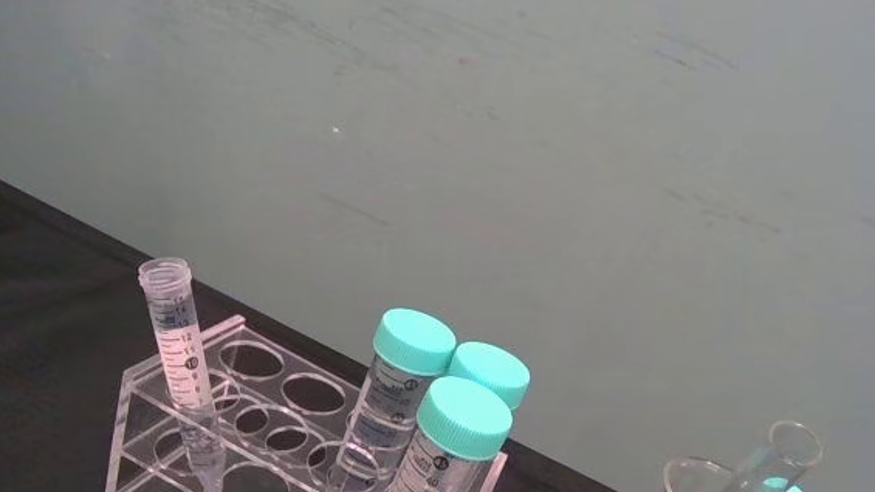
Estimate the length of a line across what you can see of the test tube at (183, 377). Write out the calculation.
True size: about 1.6 cm
Edges: (166, 382), (206, 371)
Size in pixels = sqrt((206 - 166)^2 + (382 - 371)^2) = 41 px
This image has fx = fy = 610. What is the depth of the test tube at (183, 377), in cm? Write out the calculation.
Depth = focal length * true size / size in pixels = 610 * 1.6 / 41 = 23.8 cm
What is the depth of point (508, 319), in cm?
77.7
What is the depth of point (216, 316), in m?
0.44
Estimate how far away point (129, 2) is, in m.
0.76
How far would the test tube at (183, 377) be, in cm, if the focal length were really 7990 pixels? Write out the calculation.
Depth = focal length * true size / size in pixels = 7990 * 1.6 / 41 = 311.8 cm
